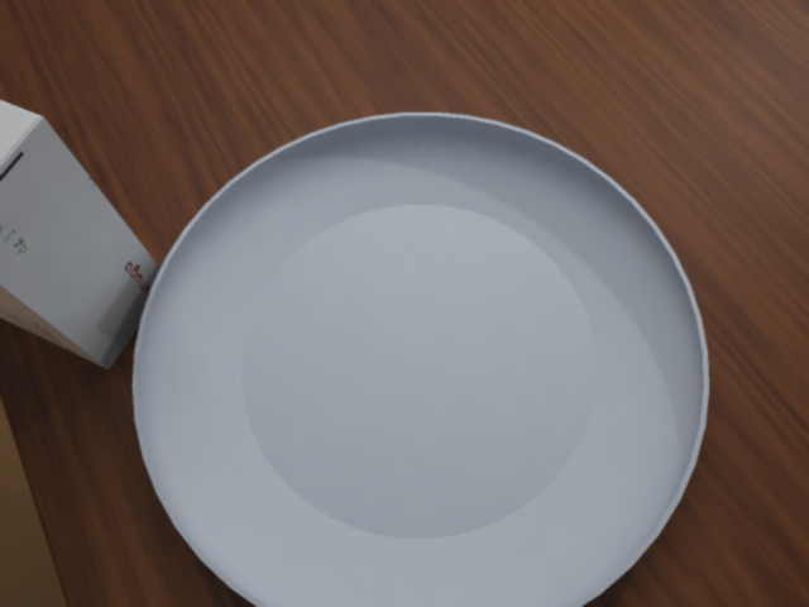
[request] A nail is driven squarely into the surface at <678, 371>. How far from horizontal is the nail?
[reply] About 56 deg.
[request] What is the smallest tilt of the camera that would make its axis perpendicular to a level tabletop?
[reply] About 25 deg.
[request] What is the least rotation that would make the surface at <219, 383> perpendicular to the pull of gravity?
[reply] About 13 deg.
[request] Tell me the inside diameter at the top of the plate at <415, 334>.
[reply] About 0.204 m.
